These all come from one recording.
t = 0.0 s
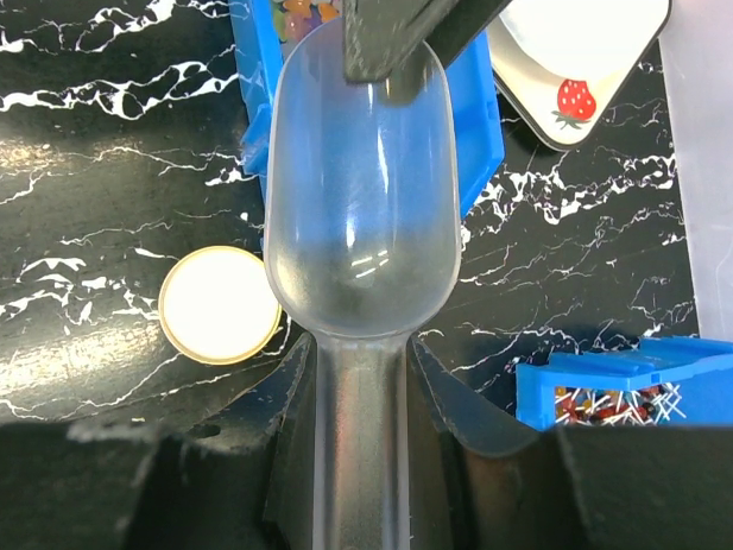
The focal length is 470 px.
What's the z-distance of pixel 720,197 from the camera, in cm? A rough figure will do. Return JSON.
{"value_cm": 52}
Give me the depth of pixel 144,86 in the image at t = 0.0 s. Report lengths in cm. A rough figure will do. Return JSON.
{"value_cm": 33}
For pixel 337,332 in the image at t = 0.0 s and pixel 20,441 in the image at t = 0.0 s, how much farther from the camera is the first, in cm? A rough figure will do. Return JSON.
{"value_cm": 10}
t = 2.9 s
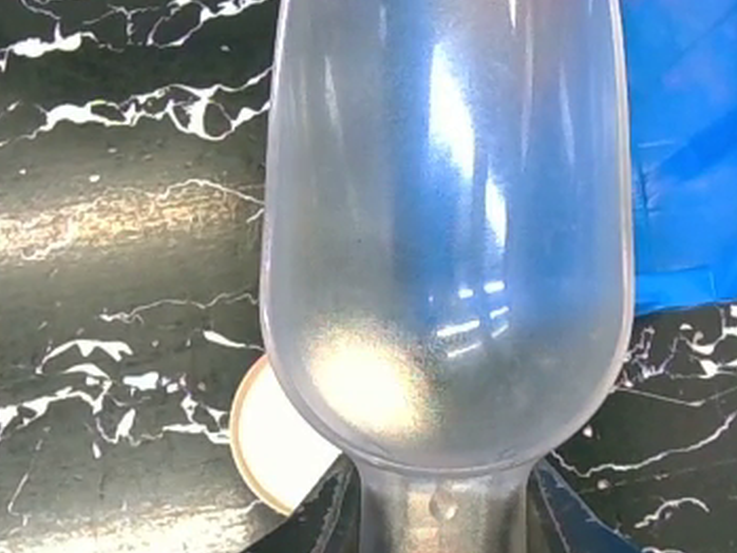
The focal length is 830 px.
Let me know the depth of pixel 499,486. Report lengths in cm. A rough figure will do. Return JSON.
{"value_cm": 13}
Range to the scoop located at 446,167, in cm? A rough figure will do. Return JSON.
{"value_cm": 13}
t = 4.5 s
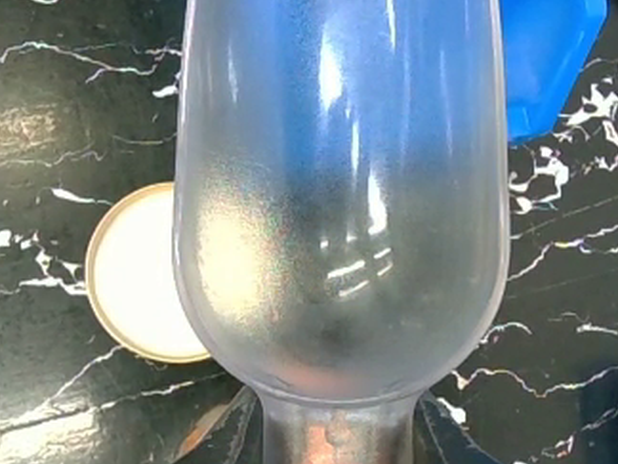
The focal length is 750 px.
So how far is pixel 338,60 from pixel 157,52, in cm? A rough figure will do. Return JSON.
{"value_cm": 27}
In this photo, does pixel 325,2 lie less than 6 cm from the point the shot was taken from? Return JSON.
{"value": false}
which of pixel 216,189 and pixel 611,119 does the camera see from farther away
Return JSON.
{"value": "pixel 611,119"}
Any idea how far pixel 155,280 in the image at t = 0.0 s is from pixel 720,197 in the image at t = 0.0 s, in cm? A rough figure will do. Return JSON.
{"value_cm": 58}
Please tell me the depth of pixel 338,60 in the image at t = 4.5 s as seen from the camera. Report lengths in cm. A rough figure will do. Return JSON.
{"value_cm": 13}
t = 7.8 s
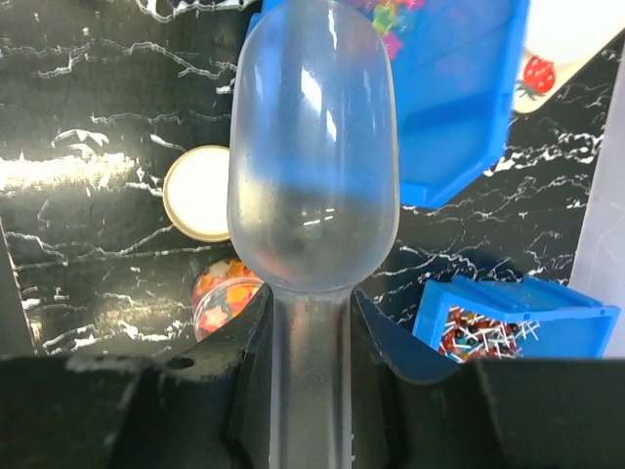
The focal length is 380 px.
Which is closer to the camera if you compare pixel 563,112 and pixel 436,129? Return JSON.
{"value": "pixel 436,129"}
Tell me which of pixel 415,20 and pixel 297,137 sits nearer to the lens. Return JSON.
{"value": "pixel 297,137"}
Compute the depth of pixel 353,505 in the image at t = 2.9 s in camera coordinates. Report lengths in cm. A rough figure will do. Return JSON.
{"value_cm": 12}
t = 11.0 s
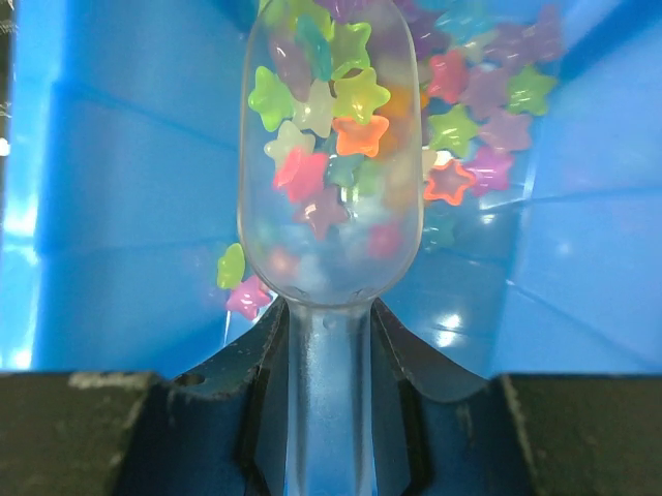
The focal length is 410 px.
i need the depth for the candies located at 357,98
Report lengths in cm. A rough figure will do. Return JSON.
{"value_cm": 13}
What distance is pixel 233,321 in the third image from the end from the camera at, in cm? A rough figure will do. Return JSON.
{"value_cm": 13}
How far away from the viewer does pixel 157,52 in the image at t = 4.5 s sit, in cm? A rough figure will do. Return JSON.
{"value_cm": 38}
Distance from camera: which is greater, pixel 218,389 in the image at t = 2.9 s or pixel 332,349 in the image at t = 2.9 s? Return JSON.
{"value": "pixel 218,389 in the image at t = 2.9 s"}
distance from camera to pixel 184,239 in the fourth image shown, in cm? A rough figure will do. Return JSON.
{"value_cm": 35}
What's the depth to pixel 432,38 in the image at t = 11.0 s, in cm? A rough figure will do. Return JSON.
{"value_cm": 16}
